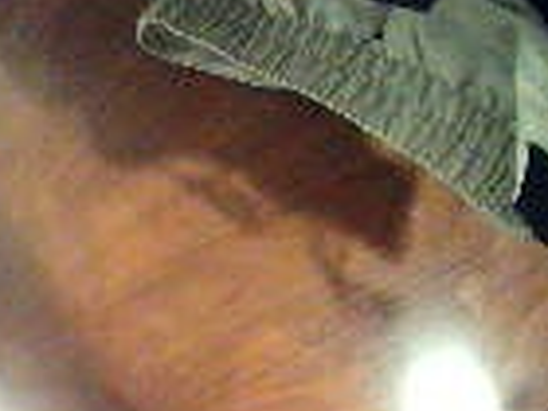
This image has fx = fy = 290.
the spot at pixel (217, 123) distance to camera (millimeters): 191
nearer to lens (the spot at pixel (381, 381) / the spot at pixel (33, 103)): spot at pixel (381, 381)
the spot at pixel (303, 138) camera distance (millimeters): 187
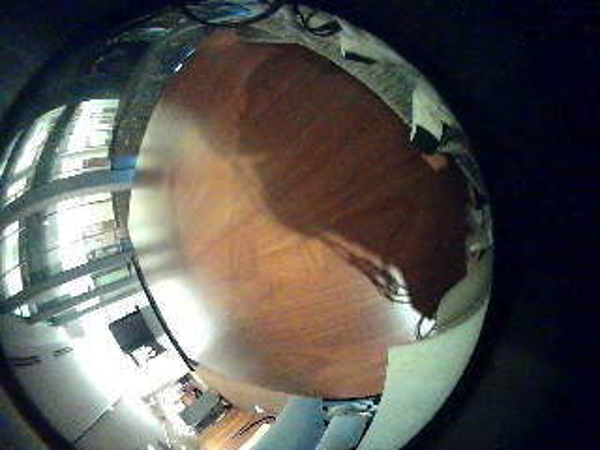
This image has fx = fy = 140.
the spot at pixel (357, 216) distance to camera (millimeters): 71
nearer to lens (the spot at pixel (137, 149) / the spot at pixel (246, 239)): spot at pixel (246, 239)
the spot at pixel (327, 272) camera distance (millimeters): 91
